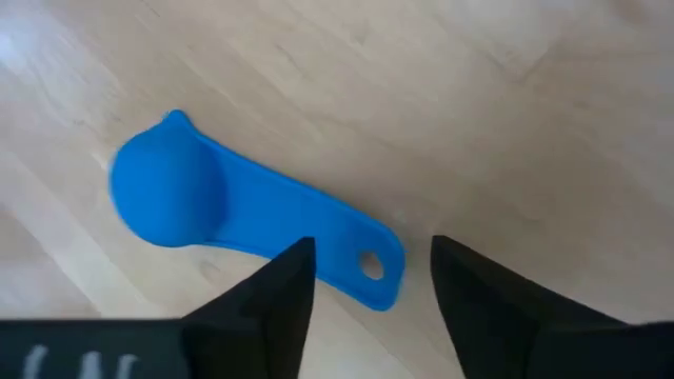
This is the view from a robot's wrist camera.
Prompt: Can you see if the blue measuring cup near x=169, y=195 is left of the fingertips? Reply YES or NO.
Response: YES

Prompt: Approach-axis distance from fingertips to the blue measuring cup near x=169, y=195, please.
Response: I'd say 0.018 metres.

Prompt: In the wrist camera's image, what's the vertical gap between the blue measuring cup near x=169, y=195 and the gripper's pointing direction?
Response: Around 0.012 metres up, I think.

